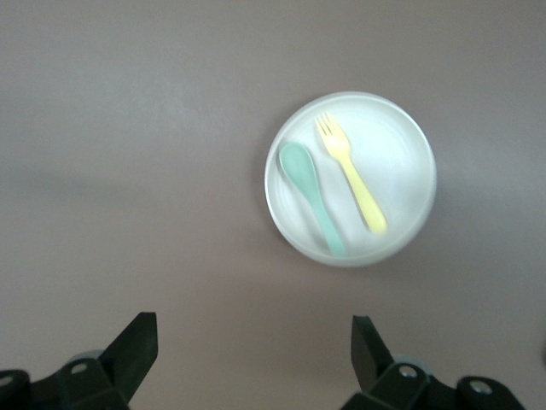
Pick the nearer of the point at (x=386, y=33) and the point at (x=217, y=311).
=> The point at (x=386, y=33)
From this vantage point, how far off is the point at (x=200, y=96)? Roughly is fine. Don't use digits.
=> Thirty-nine centimetres
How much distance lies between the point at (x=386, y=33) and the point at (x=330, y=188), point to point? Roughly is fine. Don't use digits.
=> Nineteen centimetres
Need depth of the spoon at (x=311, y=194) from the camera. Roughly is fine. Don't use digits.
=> Forty-one centimetres
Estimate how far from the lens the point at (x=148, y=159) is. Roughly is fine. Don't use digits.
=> Forty centimetres
